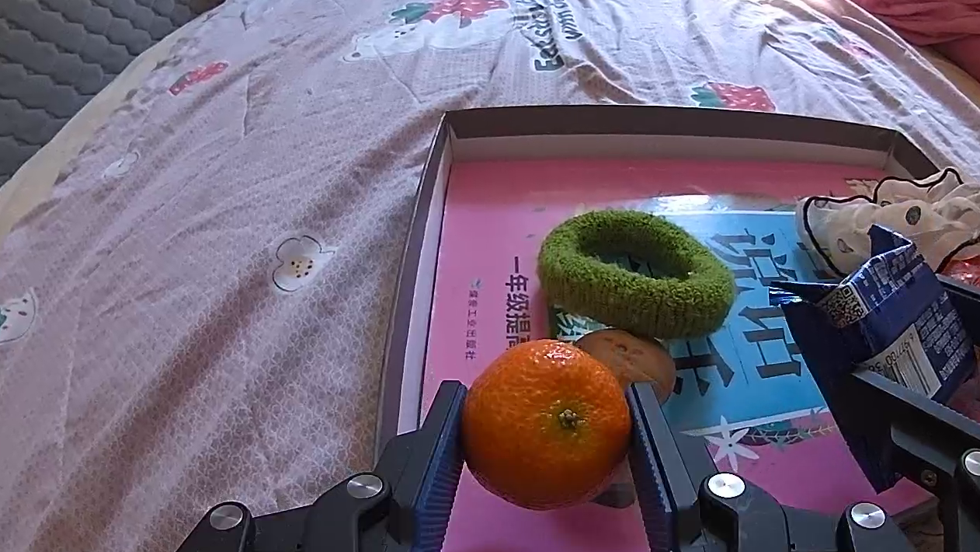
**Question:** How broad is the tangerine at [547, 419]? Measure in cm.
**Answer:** 3.7

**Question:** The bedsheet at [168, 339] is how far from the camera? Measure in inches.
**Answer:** 6.3

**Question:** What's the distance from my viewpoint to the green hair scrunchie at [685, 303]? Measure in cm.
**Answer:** 14.5

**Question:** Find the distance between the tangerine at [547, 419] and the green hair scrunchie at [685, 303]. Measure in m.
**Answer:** 0.066

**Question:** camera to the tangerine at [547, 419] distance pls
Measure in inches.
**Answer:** 3.9

